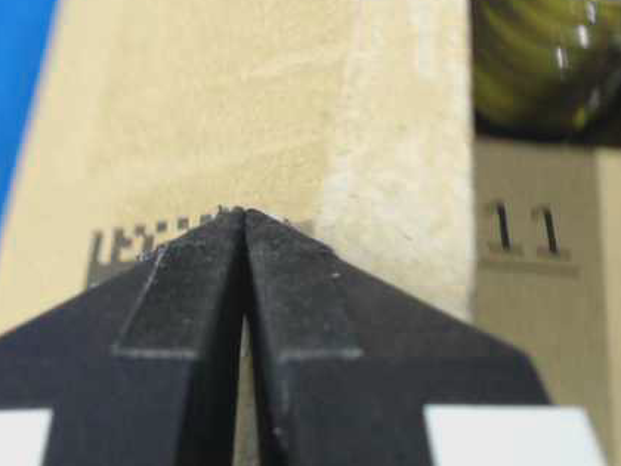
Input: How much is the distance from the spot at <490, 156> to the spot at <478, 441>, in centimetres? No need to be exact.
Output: 15 cm.
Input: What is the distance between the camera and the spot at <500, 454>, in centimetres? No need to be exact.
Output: 8 cm.
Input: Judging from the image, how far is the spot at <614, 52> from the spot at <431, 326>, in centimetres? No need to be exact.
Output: 24 cm.
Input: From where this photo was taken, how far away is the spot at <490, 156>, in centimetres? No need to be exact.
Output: 23 cm.
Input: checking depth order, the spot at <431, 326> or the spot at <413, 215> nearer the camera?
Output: The spot at <431, 326>.
